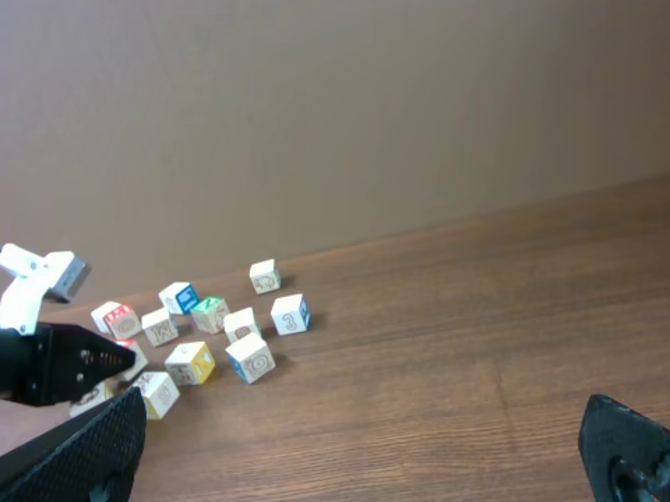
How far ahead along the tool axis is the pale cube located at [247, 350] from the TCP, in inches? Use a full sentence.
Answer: The forward distance from the fingertips along the gripper's axis to the pale cube located at [247, 350] is 10.2 inches.
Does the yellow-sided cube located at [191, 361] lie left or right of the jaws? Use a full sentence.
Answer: The lateral correction needed for the yellow-sided cube located at [191, 361] is to the left.
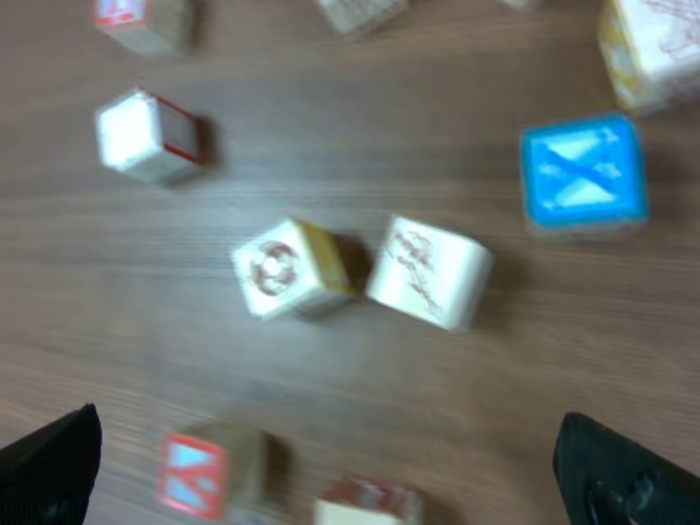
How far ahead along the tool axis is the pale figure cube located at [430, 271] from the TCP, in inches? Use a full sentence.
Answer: The forward distance from the fingertips along the gripper's axis to the pale figure cube located at [430, 271] is 2.7 inches.
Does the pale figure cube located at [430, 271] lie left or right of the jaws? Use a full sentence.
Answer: The lateral correction needed for the pale figure cube located at [430, 271] is to the right.
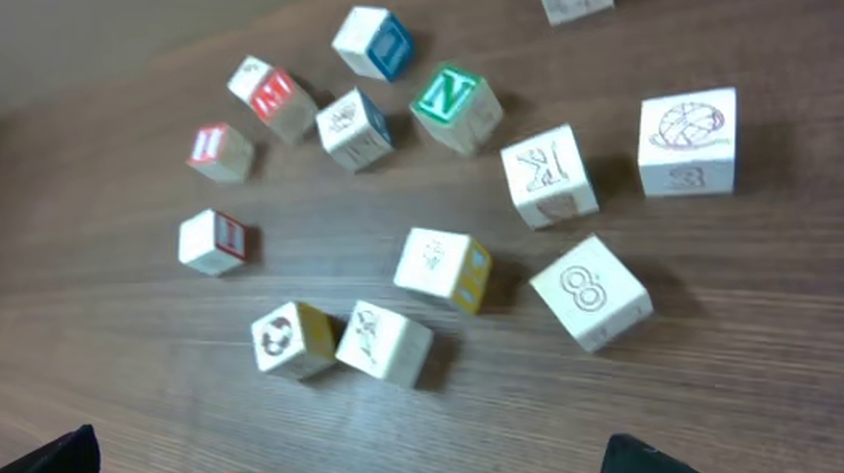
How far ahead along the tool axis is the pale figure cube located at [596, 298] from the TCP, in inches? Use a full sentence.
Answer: The forward distance from the fingertips along the gripper's axis to the pale figure cube located at [596, 298] is 3.8 inches.
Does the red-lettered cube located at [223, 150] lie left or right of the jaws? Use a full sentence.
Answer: The lateral correction needed for the red-lettered cube located at [223, 150] is to the left.
